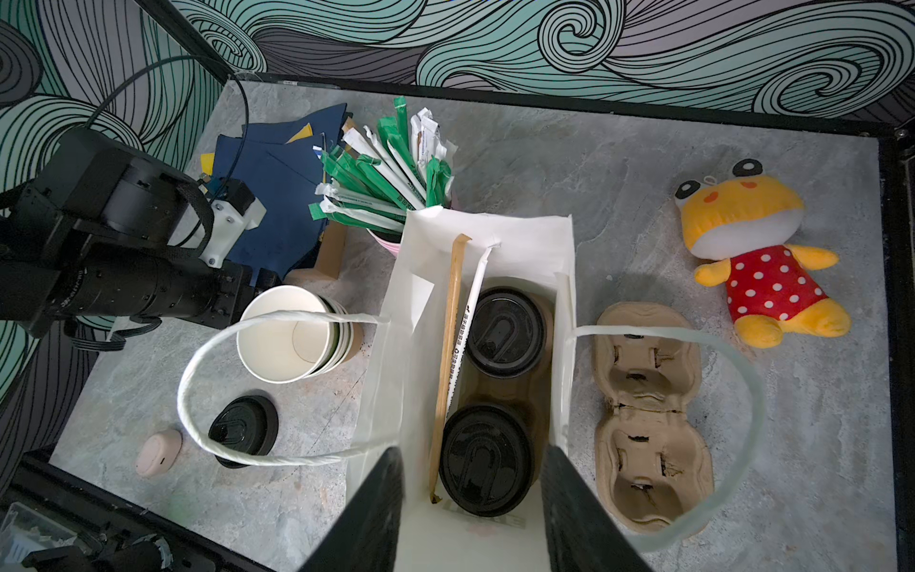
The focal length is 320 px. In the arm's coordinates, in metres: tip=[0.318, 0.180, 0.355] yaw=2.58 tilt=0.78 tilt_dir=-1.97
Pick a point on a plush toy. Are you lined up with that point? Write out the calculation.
Plush toy: pixel (741, 215)
Where the gripper would land if it went straight down: (503, 412)
Error right in the picture ~ 0.271 m
Error up in the picture ~ 0.191 m
Picture right, in the arm's axes = (cos(yaw), sin(yaw)) = (cos(2.58), sin(2.58)) = (-0.846, 0.533)
Picture up, in the arm's axes = (-sin(yaw), cos(yaw)) = (-0.533, -0.846)
Move = error right * picture right + error up * picture up = 0.271 * (-0.846, 0.533) + 0.191 * (-0.533, -0.846) = (-0.331, -0.017) m
Target = tip + move = (0.318, 0.180) + (-0.331, -0.017) = (-0.013, 0.163) m
Distance to move = sqrt((-0.331)**2 + (-0.017)**2) = 0.331 m
Lined up (within 0.02 m)? 0.331 >= 0.02, so no
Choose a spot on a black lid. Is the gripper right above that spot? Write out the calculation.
Black lid: pixel (487, 447)
Where the gripper would land if it went straight down: (503, 412)
Error right in the picture ~ -0.015 m
Error up in the picture ~ -0.027 m
Picture right, in the arm's axes = (cos(yaw), sin(yaw)) = (cos(2.58), sin(2.58)) = (-0.846, 0.533)
Picture up, in the arm's axes = (-sin(yaw), cos(yaw)) = (-0.533, -0.846)
Move = error right * picture right + error up * picture up = -0.015 * (-0.846, 0.533) + (-0.027) * (-0.533, -0.846) = (0.027, 0.015) m
Target = tip + move = (0.318, 0.180) + (0.027, 0.015) = (0.345, 0.195) m
Distance to move = sqrt(0.027**2 + 0.015**2) = 0.031 m
Lined up (within 0.02 m)? 0.031 >= 0.02, so no
